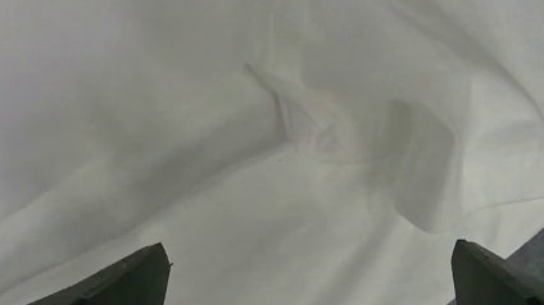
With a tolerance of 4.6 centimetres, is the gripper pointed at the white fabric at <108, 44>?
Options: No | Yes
No
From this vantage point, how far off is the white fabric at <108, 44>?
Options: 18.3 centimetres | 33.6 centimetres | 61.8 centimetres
18.3 centimetres
